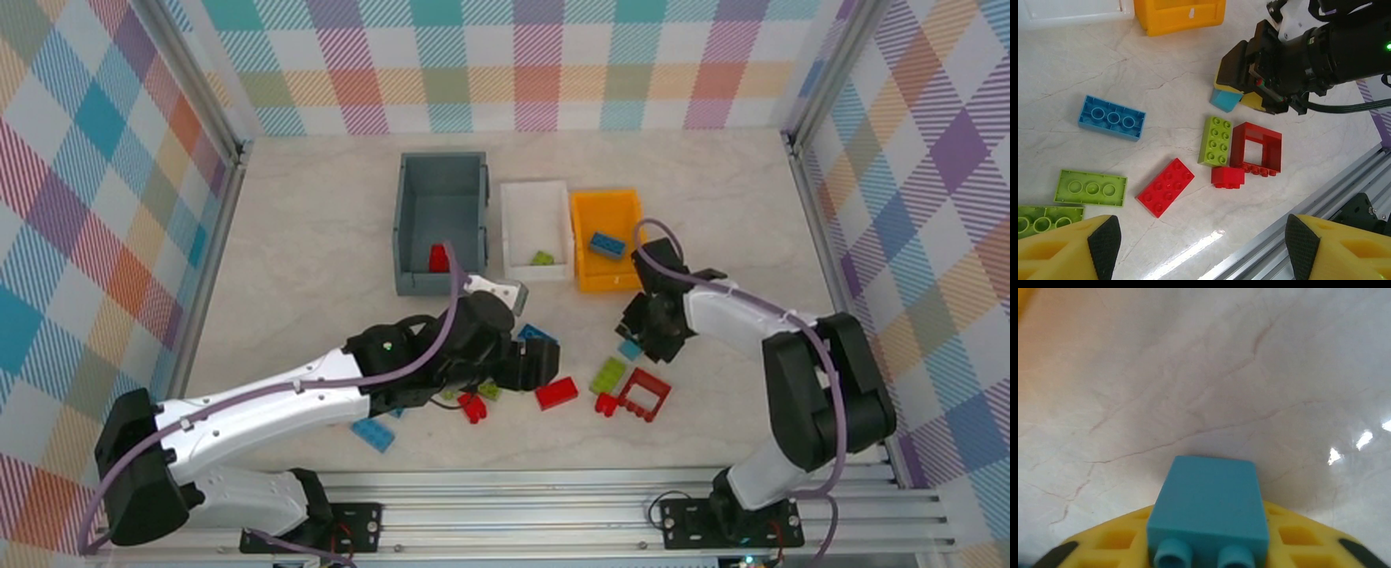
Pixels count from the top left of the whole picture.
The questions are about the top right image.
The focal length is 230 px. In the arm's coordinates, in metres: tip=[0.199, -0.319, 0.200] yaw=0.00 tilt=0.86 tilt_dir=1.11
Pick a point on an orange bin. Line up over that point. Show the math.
Orange bin: at (1178, 14)
Going straight down, the gripper lands at: (1126, 216)
Gap right in the image ≈ 0.034 m
Gap up in the image ≈ 0.239 m
Image right, in the arm's axes = (cos(yaw), sin(yaw)) = (cos(0.00), sin(0.00)) = (1.000, 0.000)
Image up, in the arm's axes = (-sin(yaw), cos(yaw)) = (0.000, 1.000)
Move = gap right · image right + gap up · image up = 0.034 · (1.000, 0.000) + 0.239 · (0.000, 1.000) = (0.034, 0.239) m
Goal = tip + move = (0.199, -0.319) + (0.034, 0.239) = (0.233, -0.080) m
Distance to move = √(0.034² + 0.239²) = 0.241 m
Lined up before moving (within 0.02 m)? 0.241 ≥ 0.02, so no
